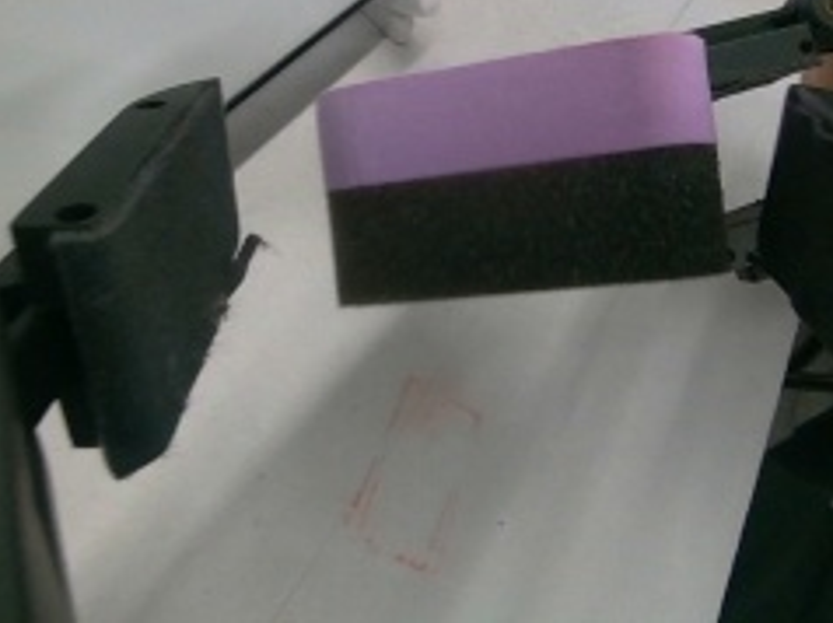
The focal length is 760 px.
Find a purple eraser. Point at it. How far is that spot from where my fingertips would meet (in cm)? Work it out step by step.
Where the fingertips would meet: pixel (488, 170), depth ≈ 10.8 cm
Purple eraser: pixel (526, 173), depth ≈ 10.0 cm
Ahead = object depth - fingertip depth = 10.0 - 10.8 = -0.8 cm
Right of the fingertips ≈ 0.5 cm
Down from the fingertips ≈ 0.1 cm
Distance = √(ahead² + right² + down²) = √((-0.8)² + 0.5² + 0.1²) = 0.9 cm
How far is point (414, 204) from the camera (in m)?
0.102
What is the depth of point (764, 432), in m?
0.263
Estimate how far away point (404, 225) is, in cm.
10.3
